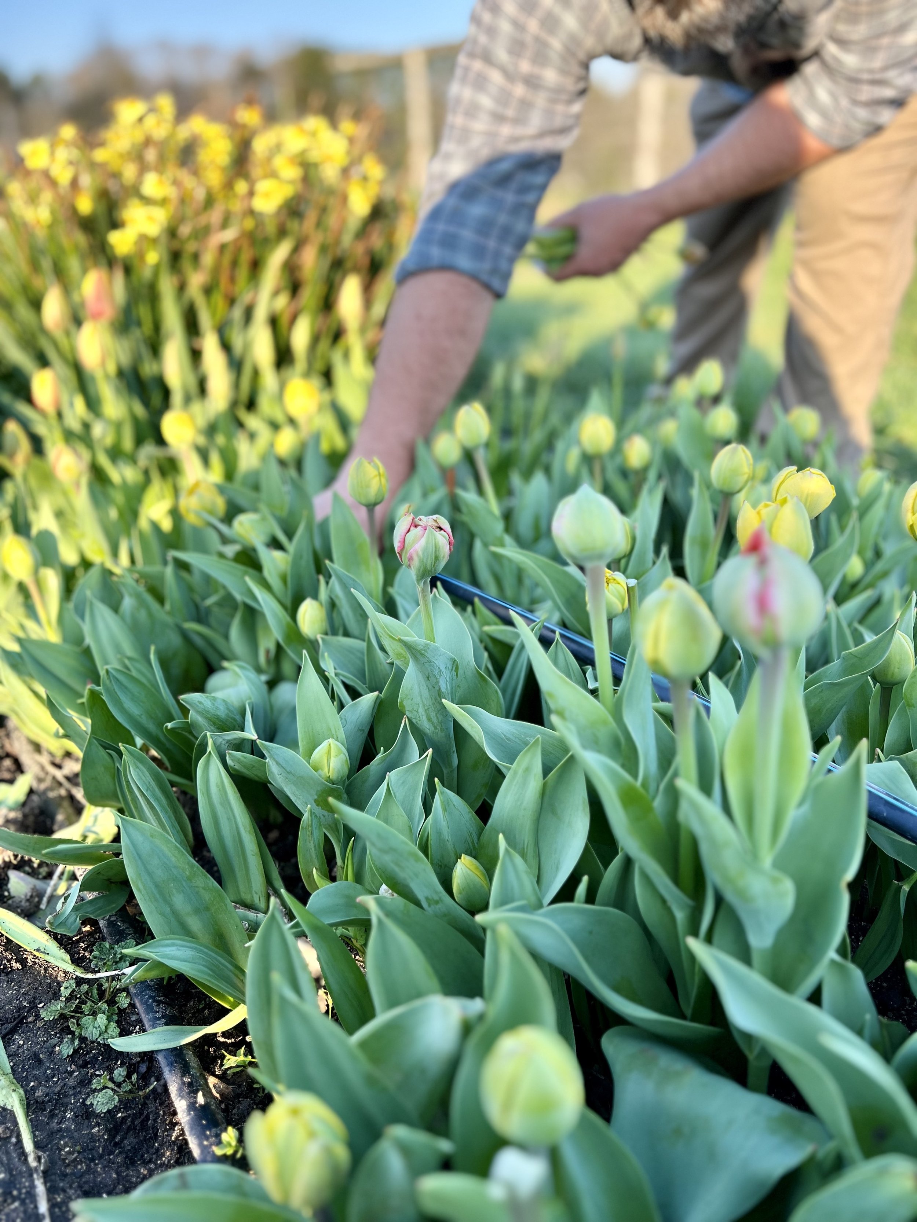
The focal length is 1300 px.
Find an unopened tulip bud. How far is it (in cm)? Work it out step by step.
Pixel: (768, 597)
Opposite edges: (737, 556), (803, 644)
Size in pixels = √((803 − 737)² + (644 − 556)²) = 110 px
True size ≈ 5.3 cm
Distance = focal length × true size ÷ size in pixels = 1300 × 5.3 ÷ 110 = 62.6 cm
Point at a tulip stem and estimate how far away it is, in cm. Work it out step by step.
Pixel: (686, 775)
Opposite edges: (681, 679), (689, 895)
Size in pixels = √((689 − 681)² + (895 − 679)²) = 216 px
True size ≈ 11.8 cm
Distance = focal length × true size ÷ size in pixels = 1300 × 11.8 ÷ 216 = 71.0 cm
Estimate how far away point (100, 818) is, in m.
1.055
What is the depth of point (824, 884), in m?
0.708
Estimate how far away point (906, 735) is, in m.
0.920
